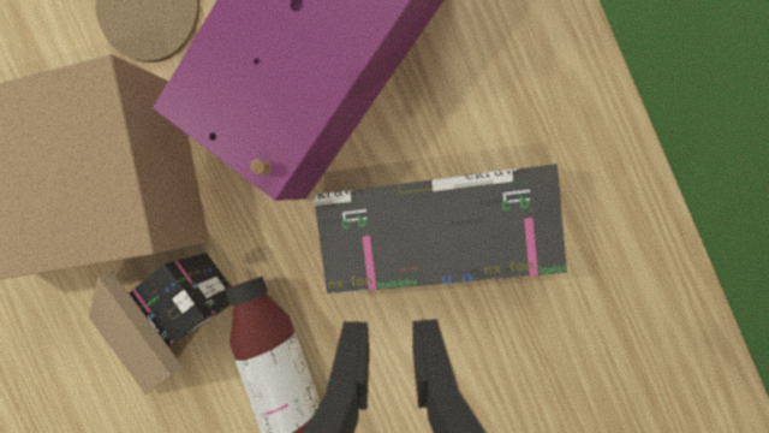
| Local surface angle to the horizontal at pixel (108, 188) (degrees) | 0 degrees |
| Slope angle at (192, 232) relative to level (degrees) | 90 degrees |
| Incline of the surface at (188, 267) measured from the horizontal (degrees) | 90 degrees |
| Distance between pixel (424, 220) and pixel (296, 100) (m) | 0.124 m |
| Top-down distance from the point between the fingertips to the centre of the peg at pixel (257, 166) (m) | 0.116 m |
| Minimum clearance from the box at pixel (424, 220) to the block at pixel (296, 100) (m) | 0.011 m |
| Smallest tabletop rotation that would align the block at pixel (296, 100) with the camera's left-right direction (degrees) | 54 degrees |
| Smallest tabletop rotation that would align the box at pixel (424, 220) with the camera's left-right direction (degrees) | 7 degrees |
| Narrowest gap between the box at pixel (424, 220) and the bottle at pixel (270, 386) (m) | 0.043 m |
